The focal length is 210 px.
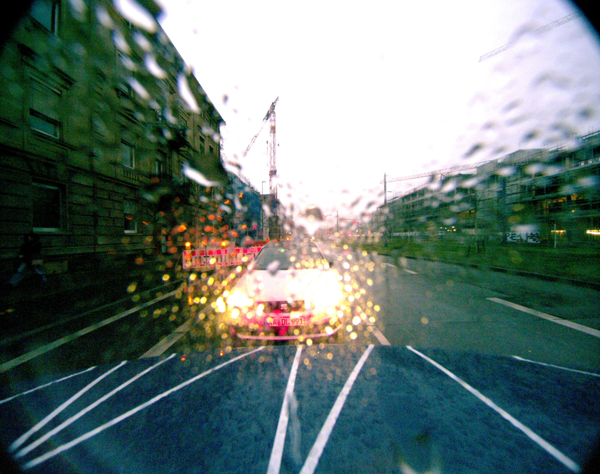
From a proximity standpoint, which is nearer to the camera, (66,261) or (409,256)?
(66,261)

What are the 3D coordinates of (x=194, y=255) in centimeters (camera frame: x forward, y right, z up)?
(1035, -524, -80)

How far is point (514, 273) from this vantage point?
7505 millimetres

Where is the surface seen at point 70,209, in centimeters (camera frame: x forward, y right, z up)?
(858, -942, 121)

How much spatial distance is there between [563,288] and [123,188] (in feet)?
58.4

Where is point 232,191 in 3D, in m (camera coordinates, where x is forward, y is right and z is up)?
(28.63, -9.31, 6.48)

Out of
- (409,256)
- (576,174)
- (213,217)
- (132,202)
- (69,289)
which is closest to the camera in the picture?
(69,289)

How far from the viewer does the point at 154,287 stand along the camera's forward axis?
754cm

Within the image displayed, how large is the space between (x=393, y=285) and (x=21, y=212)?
12.6m

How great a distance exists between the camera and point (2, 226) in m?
6.66

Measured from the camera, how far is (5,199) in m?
6.71

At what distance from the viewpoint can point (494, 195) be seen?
5121cm

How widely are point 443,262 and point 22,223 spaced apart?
56.1 feet

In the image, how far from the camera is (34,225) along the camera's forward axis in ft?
25.0

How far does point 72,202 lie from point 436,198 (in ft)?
281

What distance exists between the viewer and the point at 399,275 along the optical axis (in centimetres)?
831

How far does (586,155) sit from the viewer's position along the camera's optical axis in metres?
38.0

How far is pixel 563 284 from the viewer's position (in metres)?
5.81

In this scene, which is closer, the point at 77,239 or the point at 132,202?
the point at 77,239

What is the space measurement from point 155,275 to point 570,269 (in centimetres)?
1848

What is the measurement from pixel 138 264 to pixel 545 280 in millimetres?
17341

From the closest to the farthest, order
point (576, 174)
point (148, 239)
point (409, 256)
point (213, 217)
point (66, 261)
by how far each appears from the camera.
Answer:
point (66, 261) < point (148, 239) < point (409, 256) < point (213, 217) < point (576, 174)
